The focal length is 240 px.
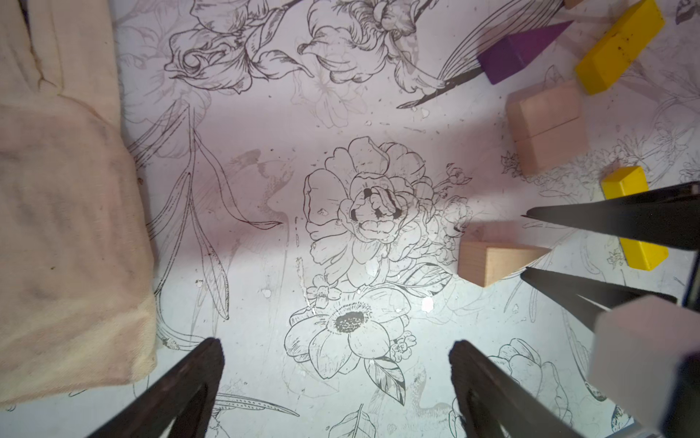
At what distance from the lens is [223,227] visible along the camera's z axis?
166 millimetres

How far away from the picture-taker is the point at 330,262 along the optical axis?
7.17 inches

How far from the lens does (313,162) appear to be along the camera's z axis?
177 mm

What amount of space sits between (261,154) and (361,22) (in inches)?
4.62

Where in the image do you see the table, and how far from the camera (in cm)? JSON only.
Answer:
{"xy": [246, 235], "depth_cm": 16.9}

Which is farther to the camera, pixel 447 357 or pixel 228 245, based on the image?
pixel 447 357

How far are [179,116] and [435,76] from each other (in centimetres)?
18.8

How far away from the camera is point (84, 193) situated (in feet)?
0.457

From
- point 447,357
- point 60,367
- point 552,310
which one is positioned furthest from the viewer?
point 552,310

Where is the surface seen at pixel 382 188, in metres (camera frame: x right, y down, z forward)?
(0.034, -0.019, 0.188)

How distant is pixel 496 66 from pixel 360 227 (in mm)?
160

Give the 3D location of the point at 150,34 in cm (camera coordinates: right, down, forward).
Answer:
(-11.7, -10.6, 15.3)

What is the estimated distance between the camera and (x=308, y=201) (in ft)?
0.581

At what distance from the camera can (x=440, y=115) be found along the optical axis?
0.197 m

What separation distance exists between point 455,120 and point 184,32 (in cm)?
20.2

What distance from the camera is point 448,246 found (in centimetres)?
20.2

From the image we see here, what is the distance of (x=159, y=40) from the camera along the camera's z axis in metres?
0.154

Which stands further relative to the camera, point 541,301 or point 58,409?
point 541,301
